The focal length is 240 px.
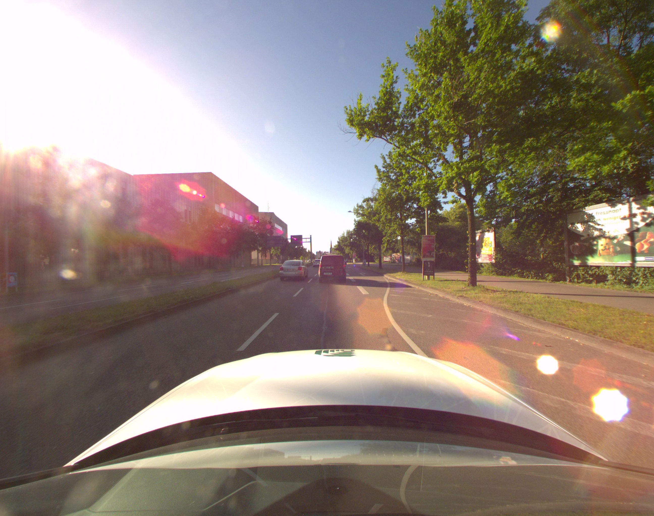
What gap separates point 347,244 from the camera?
6907cm

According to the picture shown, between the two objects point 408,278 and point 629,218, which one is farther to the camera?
point 408,278

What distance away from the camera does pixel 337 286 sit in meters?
13.3

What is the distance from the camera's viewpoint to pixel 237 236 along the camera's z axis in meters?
48.7

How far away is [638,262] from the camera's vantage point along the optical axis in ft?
32.8

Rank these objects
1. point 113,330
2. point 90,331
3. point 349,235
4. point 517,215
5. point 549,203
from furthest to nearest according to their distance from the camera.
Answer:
1. point 349,235
2. point 517,215
3. point 549,203
4. point 113,330
5. point 90,331

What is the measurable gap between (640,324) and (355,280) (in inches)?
508

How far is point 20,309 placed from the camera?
8866 mm

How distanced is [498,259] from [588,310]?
13936 millimetres

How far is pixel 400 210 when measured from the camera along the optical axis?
1803 cm

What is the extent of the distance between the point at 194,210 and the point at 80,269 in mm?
24520

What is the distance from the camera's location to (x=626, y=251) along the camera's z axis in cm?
1043

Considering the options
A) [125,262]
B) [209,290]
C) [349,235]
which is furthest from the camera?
[349,235]

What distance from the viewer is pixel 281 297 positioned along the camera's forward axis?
960cm

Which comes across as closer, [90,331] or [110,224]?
[90,331]

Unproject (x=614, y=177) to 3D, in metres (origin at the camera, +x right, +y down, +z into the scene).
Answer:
(11.91, -3.29, 10.30)

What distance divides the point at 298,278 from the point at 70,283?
20916 mm

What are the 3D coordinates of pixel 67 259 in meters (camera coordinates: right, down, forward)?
(-26.87, 0.33, 24.91)

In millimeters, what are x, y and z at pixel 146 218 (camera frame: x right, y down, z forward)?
(-22117, -4444, 29256)

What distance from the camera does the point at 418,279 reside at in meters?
15.0

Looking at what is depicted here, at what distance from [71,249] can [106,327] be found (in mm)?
24960

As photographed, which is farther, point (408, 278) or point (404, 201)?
point (404, 201)

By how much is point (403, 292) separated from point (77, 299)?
14.5 m
